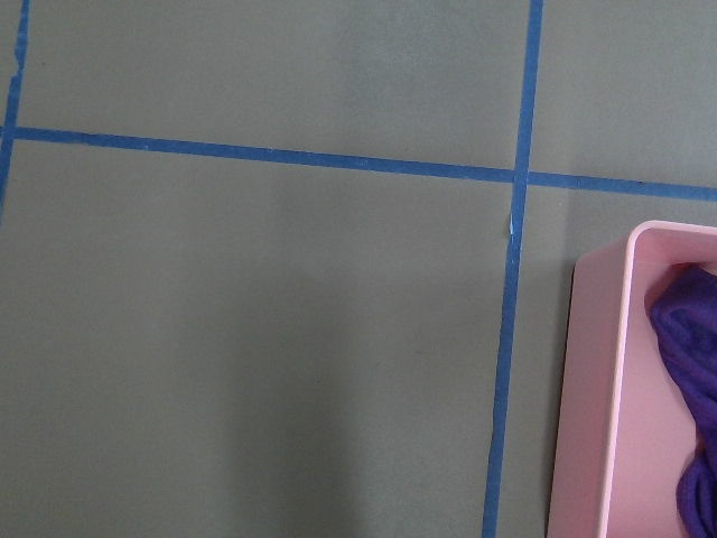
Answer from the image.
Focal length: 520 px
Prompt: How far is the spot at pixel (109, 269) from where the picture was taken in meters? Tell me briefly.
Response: Maybe 0.400 m.

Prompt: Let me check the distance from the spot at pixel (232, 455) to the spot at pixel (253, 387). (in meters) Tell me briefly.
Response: The distance is about 0.053 m.

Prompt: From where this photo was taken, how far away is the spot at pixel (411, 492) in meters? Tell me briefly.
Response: It's about 0.384 m away.

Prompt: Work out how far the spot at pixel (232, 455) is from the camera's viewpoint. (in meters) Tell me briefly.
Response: Roughly 0.390 m.

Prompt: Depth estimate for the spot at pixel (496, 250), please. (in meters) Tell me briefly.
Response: That's 0.389 m.

